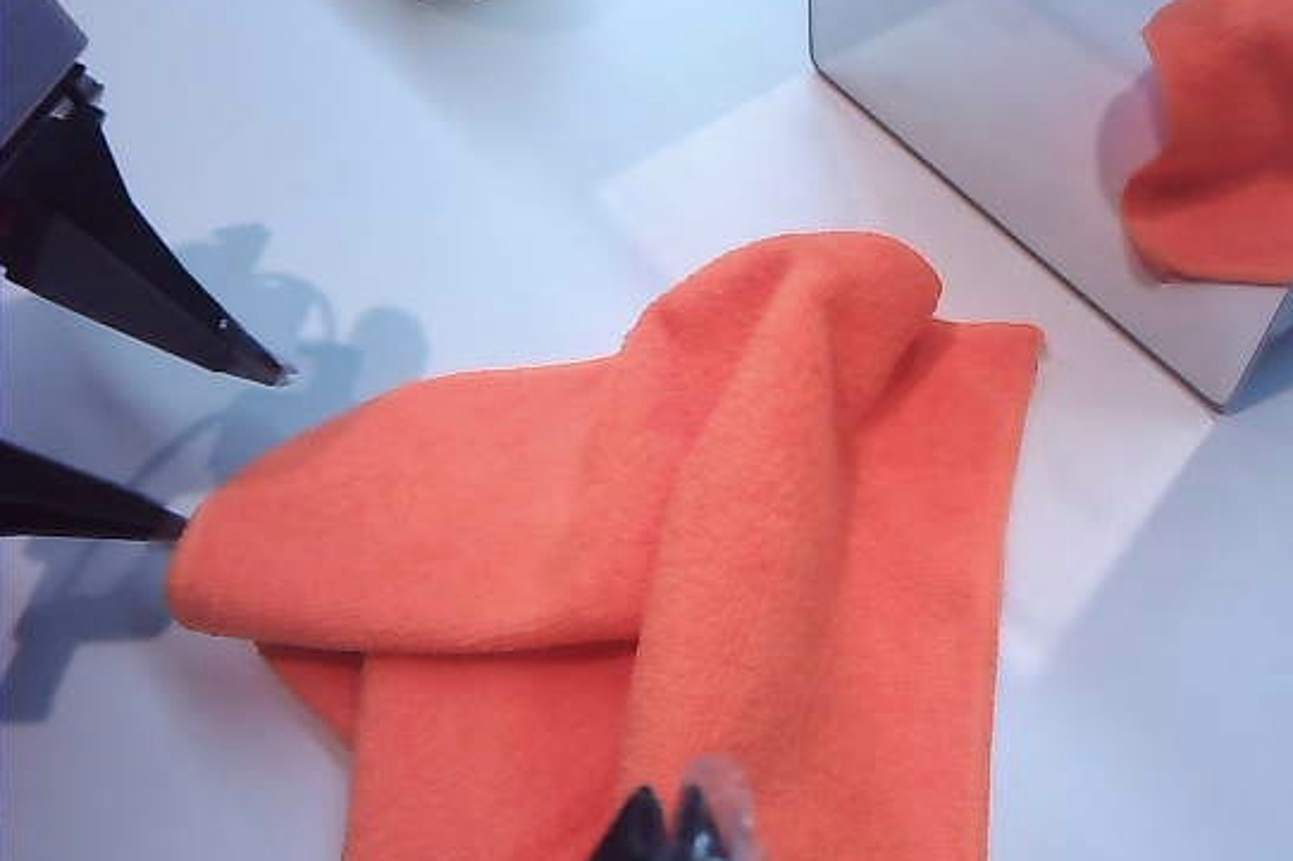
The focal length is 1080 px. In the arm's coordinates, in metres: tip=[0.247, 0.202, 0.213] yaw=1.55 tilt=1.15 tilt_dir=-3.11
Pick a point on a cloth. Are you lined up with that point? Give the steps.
Cloth: pixel (547, 585)
Where the gripper would land, going straight down: below the image
Error right in the image ≈ -0.067 m
Error up in the image ≈ 0.089 m
Image right, in the arm's axes = (cos(yaw), sin(yaw)) = (cos(1.55), sin(1.55)) = (0.021, 1.000)
Image up, in the arm's axes = (-sin(yaw), cos(yaw)) = (-1.000, 0.021)
Move = error right × image right + error up × image up = -0.067 × (0.021, 1.000) + 0.089 × (-1.000, 0.021) = (-0.090, -0.065) m
Target = tip + move = (0.247, 0.202) + (-0.090, -0.065) = (0.157, 0.137) m
Length of the move = √((-0.090)² + (-0.065)²) = 0.111 m
Lined up (within 0.02 m)? 0.111 ≥ 0.02, so no
